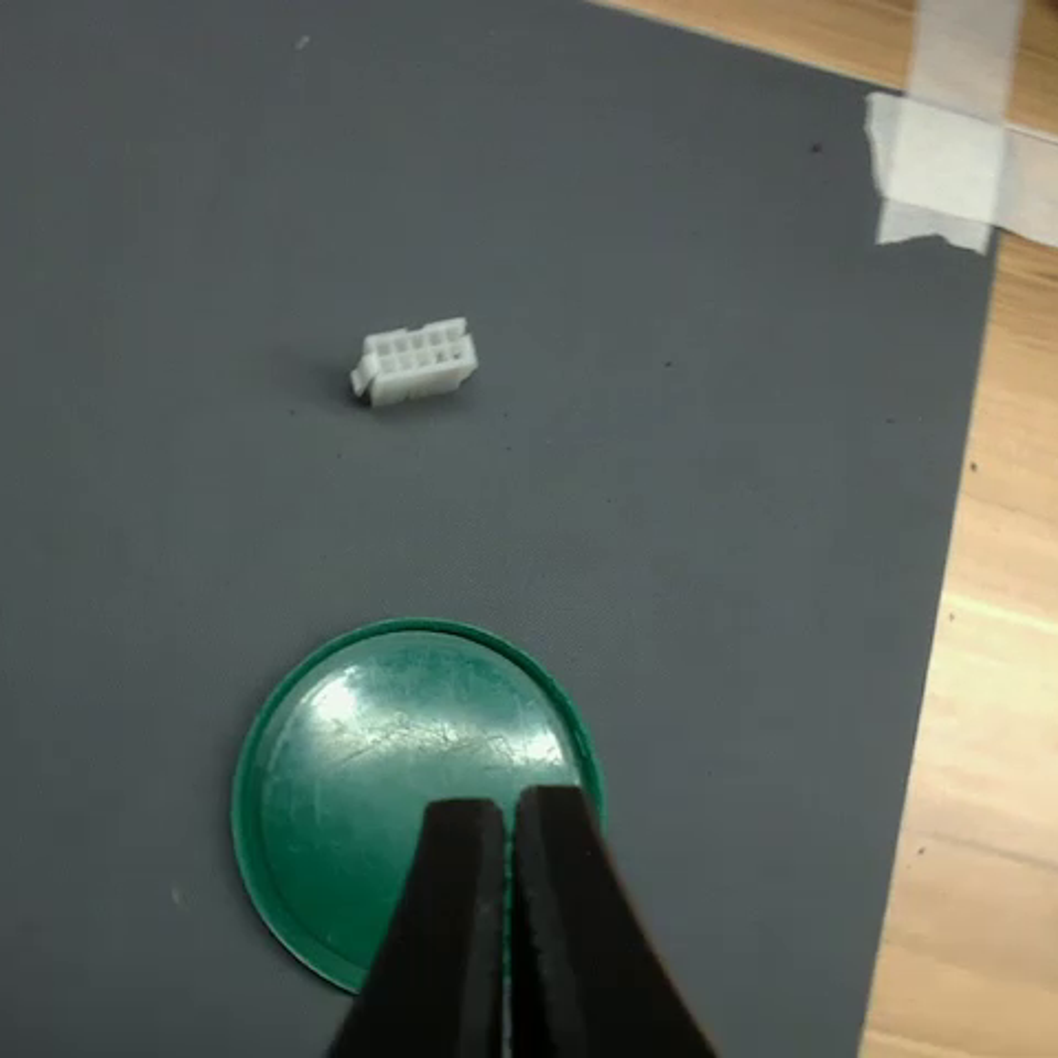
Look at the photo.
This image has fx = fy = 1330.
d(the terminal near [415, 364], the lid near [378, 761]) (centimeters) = 9
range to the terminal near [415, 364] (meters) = 0.31
